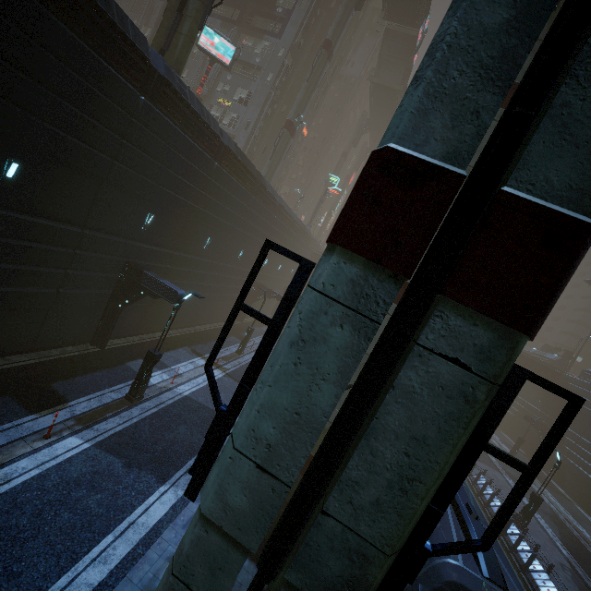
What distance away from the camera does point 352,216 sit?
9.94 feet

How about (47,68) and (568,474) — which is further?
(568,474)

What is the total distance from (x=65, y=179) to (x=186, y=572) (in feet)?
42.5

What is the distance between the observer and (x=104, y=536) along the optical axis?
7.89 m

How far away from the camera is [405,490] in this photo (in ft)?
9.54

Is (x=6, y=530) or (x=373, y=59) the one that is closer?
(x=6, y=530)

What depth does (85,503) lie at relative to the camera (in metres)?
8.39

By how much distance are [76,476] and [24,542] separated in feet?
6.69

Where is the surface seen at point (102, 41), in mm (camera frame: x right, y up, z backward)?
(-6680, 8784, -10203)

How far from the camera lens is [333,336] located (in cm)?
309

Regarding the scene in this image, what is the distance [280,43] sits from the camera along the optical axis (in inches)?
1369

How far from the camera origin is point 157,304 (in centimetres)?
1952

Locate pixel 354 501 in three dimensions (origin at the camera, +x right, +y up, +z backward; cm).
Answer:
(60, -211, -302)

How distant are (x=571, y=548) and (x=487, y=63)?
30.9m

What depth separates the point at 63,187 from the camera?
1111 cm

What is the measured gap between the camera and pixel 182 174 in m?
15.8

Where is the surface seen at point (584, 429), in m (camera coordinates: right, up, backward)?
(32.54, -15.10, -33.22)

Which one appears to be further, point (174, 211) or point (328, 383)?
point (174, 211)

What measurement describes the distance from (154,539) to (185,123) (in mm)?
17340

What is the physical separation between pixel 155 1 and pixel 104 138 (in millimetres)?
44187

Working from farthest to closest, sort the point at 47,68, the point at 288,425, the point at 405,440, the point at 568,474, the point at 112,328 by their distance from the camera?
the point at 568,474
the point at 112,328
the point at 47,68
the point at 288,425
the point at 405,440

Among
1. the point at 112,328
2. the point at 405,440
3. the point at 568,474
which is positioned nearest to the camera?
the point at 405,440

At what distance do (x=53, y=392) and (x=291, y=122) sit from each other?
105 feet
